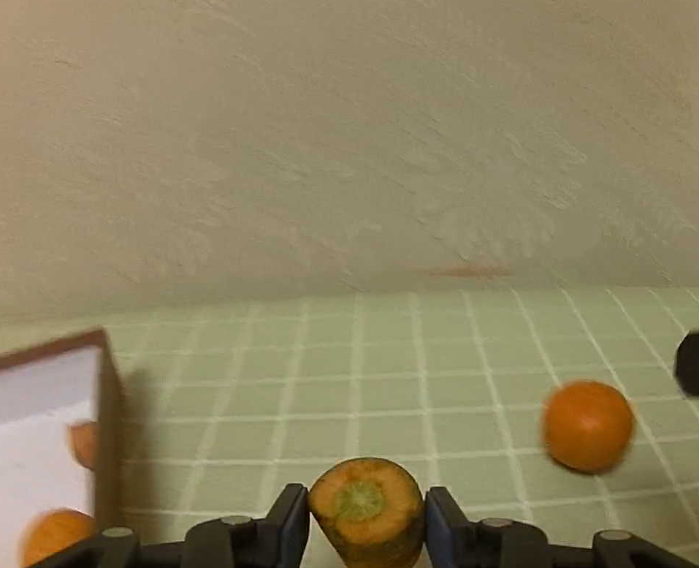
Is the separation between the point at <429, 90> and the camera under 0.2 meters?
no
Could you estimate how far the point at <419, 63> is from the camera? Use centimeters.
Close to 36 centimeters.
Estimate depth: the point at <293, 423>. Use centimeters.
About 28 centimeters from the camera.
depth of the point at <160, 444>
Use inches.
About 10 inches from the camera.
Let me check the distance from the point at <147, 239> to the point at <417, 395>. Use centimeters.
Roughly 26 centimeters.
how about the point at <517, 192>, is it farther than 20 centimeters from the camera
yes
